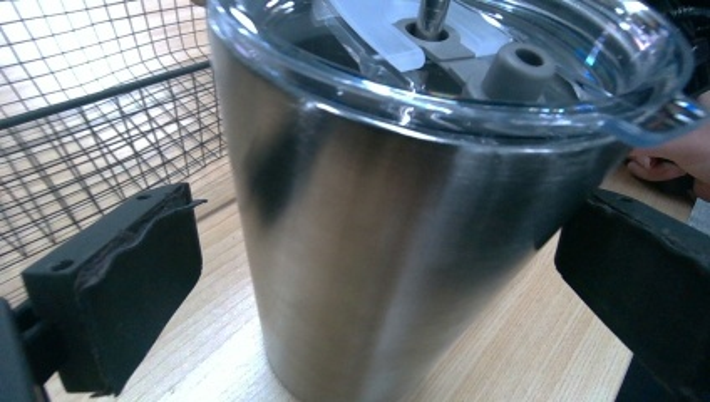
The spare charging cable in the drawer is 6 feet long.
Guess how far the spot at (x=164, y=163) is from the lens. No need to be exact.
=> 0.25 m
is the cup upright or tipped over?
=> Standing upright
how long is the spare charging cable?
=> The spare charging cable is 6 feet long.
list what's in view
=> A stainless steel tumbler with a clear lid, a wire mesh basket or rack, a light wood surface, two black gripper fingers and part of a person's hand at the right.
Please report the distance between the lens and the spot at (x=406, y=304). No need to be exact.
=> 0.08 m
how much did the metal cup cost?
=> Can't tell the price from the photo.
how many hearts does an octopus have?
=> Three hearts
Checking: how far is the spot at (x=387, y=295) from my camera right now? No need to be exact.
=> 0.08 m
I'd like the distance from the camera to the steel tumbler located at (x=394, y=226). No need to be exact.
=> 0.06 m
